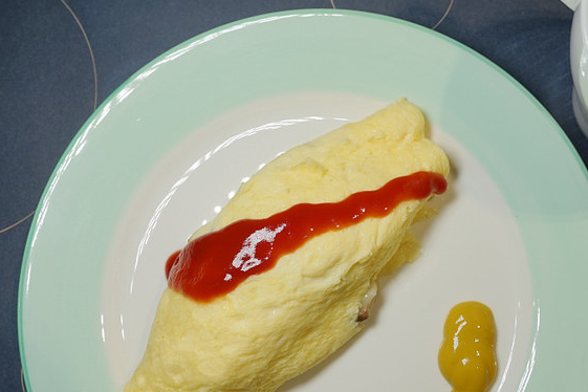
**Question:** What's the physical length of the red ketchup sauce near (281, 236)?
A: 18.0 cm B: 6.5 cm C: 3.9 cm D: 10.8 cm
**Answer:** D

